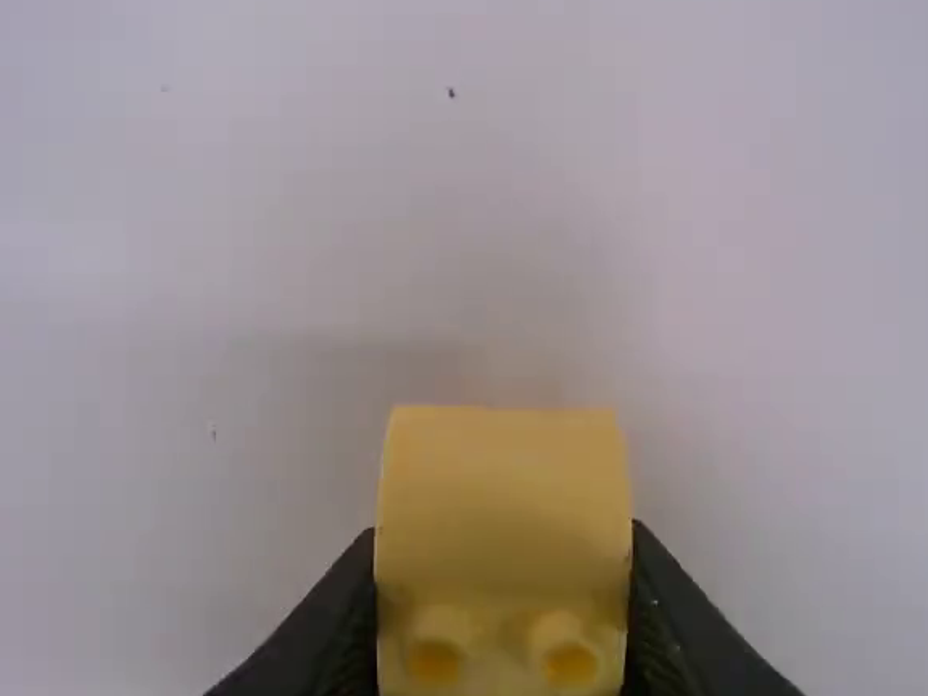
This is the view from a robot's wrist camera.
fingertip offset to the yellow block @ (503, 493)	Left by 0 centimetres, up by 2 centimetres, back by 1 centimetre
